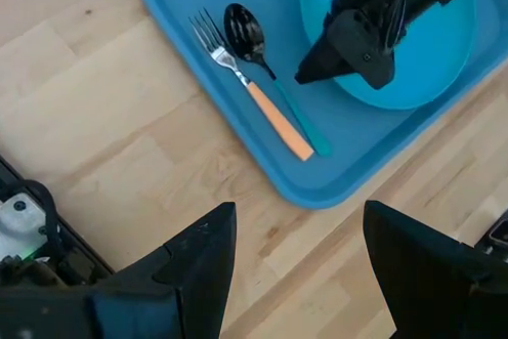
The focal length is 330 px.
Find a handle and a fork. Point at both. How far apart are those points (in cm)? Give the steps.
Handle: at (286, 130), depth ≈ 38.9 cm
Fork: at (209, 35), depth ≈ 36.2 cm
Difference across the image ≈ 13.3 cm
Depth difference = 38.9 - 36.2 = 2.7 cm
Distance = √(difference across the image² + depth difference²) = √(13.3² + 2.7²) = 13.6 cm
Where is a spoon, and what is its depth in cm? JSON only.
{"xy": [245, 36], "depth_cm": 36.4}
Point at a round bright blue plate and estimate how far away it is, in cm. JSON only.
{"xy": [434, 48], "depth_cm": 44.7}
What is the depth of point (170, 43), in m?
0.351
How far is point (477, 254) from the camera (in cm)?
6.7
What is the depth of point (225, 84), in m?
0.372
